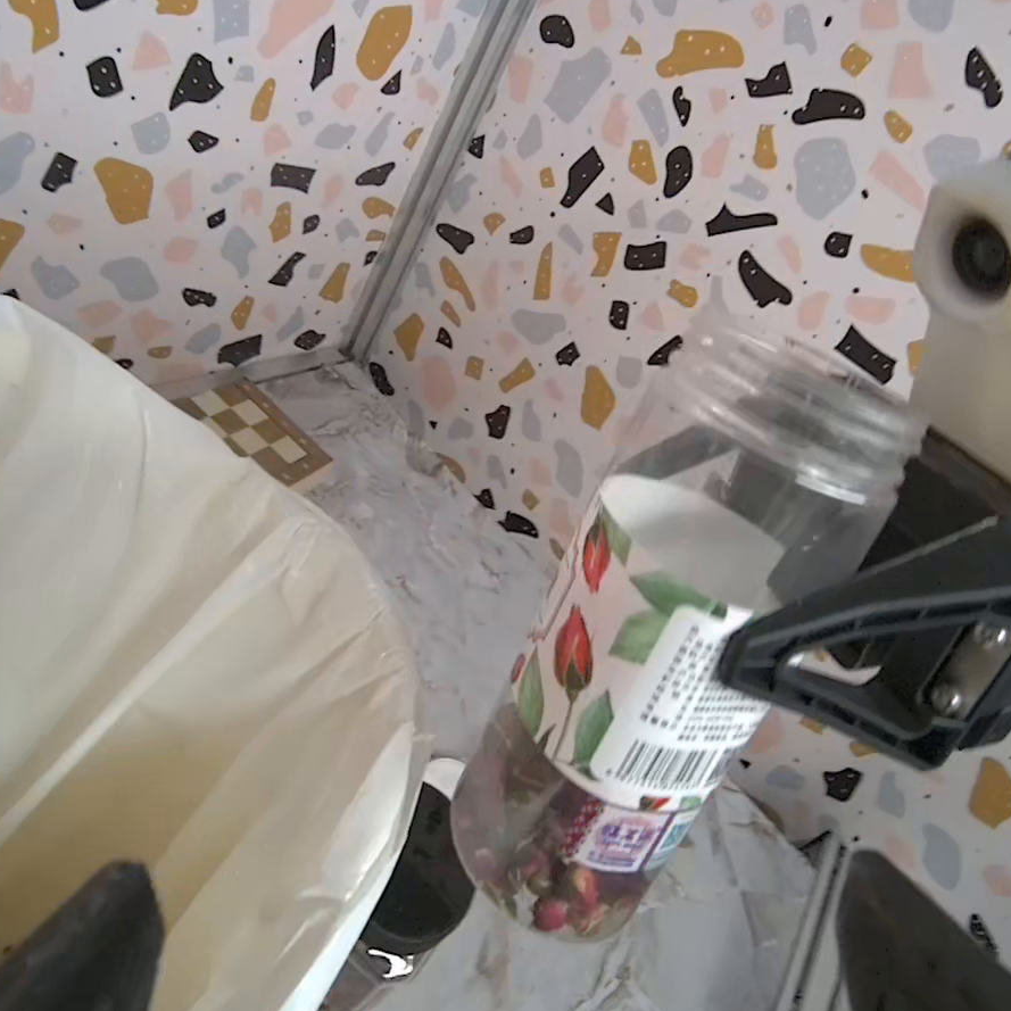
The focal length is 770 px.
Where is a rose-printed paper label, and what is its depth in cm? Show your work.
Position in the image: (630, 715)
Endpoints: (550, 597), (730, 758)
Span in the image = sqrt((730 - 550)^2 + (758 - 597)^2) = 241 px
Real span: about 5.9 cm
Distance = focal length * real span / span in the image = 770 * 5.9 / 241 = 18.9 cm
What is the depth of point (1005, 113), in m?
0.572
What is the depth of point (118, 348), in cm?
68.3
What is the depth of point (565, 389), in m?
0.808
